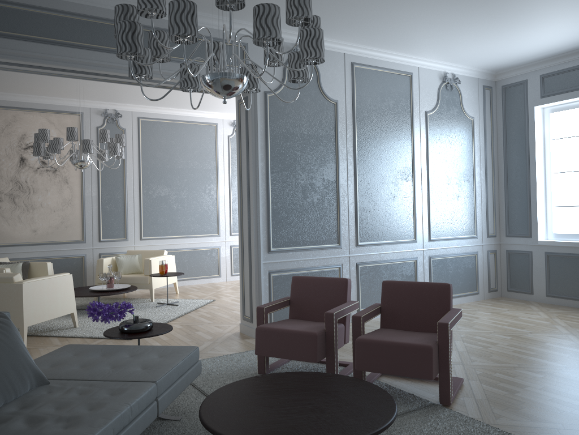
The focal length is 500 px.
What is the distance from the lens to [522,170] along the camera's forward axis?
592 centimetres

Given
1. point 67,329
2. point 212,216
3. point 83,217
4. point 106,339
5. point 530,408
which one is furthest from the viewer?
point 212,216

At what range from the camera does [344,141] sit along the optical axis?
4.94 metres

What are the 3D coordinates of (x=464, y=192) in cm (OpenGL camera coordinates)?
(205, 19, -586)

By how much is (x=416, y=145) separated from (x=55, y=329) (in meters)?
4.16

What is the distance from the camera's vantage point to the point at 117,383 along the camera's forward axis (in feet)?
7.16

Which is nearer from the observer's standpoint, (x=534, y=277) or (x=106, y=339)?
(x=106, y=339)

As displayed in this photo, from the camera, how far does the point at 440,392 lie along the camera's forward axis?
279 cm

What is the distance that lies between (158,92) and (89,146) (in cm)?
165

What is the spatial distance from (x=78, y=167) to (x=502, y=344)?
15.5 feet

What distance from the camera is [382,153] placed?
205 inches

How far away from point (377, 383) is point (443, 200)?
3.04 metres

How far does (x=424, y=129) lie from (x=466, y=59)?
0.92m

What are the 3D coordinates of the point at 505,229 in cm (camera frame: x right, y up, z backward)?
(264, -25, -611)

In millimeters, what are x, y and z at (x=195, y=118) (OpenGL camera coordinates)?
(-1498, 1431, -7977)

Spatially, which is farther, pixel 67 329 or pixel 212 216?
pixel 212 216

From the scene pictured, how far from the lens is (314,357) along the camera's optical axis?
120 inches

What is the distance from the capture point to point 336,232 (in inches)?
192

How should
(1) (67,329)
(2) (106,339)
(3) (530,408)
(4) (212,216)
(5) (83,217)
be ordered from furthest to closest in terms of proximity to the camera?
(4) (212,216) > (5) (83,217) > (1) (67,329) > (2) (106,339) > (3) (530,408)

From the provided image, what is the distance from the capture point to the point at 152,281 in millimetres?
6382

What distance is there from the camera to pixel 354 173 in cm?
500

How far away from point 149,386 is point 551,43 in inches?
197

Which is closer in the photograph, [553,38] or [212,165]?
[553,38]
